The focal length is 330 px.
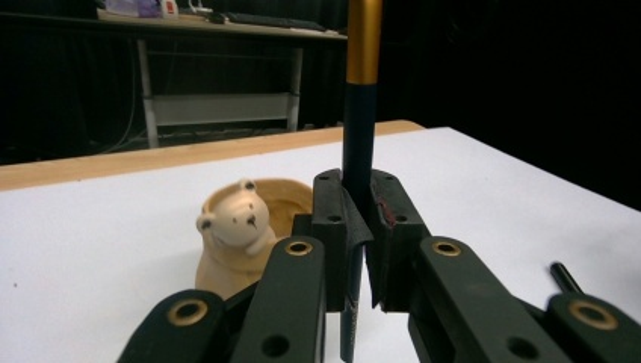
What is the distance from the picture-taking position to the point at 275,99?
1820 mm

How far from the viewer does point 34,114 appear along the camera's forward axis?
1.34 metres

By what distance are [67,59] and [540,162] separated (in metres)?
1.75

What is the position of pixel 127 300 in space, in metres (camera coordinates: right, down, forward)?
(-0.131, 0.080, 0.220)

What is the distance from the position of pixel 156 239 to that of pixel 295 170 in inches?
7.25

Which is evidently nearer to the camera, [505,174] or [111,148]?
[505,174]

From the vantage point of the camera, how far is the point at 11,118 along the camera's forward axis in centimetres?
135.5

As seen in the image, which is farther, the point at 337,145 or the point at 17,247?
the point at 337,145

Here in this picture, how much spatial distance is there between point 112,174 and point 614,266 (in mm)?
542

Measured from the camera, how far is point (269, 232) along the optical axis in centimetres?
17.8

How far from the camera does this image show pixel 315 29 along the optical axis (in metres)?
1.42

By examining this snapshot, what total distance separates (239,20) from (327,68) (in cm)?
97.2

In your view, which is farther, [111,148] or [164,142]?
[164,142]

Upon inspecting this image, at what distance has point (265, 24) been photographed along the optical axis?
129.7cm

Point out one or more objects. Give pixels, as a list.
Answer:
- gold band (363,46)

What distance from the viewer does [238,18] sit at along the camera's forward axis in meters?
1.27

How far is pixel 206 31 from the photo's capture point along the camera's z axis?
3.268 ft

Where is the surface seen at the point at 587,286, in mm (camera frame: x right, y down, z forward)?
(238, 93, 290)
